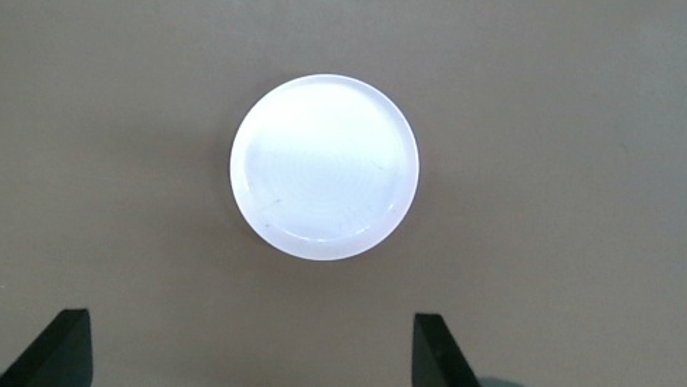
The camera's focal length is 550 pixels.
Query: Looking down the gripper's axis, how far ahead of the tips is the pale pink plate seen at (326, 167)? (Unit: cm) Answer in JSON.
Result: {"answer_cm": 38.2}
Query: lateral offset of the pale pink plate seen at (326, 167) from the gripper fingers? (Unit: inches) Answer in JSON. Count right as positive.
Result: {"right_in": 1.8}
